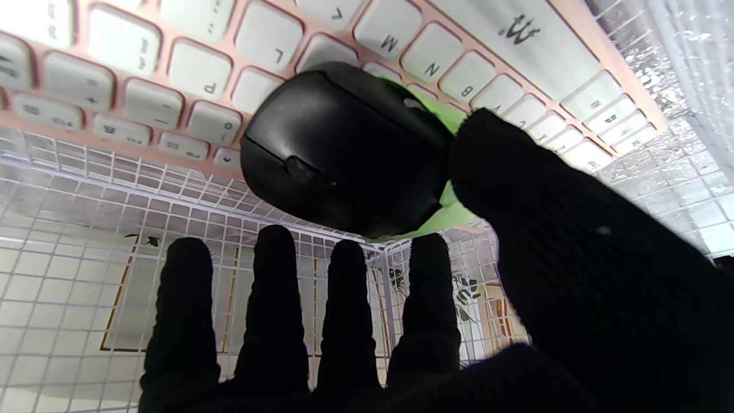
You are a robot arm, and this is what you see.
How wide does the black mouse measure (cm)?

6.6 cm

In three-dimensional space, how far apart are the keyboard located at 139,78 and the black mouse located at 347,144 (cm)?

6.5 cm

